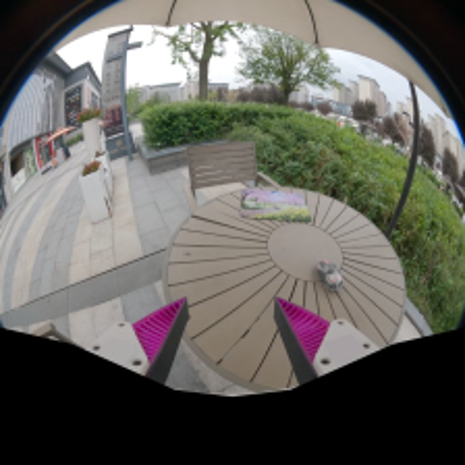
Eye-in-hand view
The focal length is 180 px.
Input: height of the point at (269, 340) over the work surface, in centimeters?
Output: 0.0 centimeters
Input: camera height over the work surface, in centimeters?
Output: 38.3 centimeters
